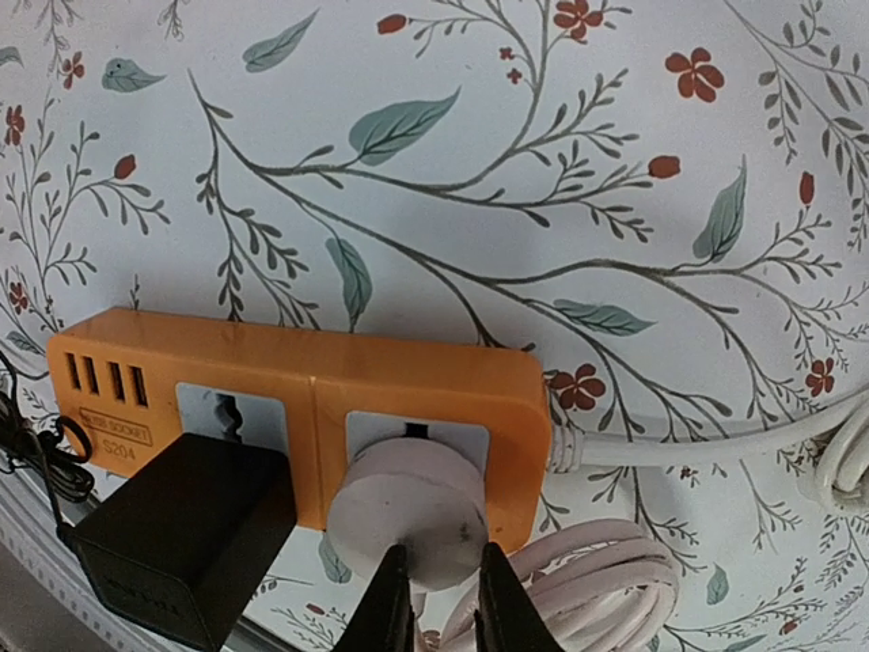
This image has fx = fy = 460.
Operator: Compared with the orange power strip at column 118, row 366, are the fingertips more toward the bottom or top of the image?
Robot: bottom
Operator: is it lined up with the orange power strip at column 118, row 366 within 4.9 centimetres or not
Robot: nope
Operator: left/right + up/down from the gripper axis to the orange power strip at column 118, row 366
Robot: left by 9.4 centimetres, up by 2.8 centimetres
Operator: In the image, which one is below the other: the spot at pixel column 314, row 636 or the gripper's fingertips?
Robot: the spot at pixel column 314, row 636
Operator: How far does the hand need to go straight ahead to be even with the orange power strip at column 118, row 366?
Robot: about 3.5 centimetres
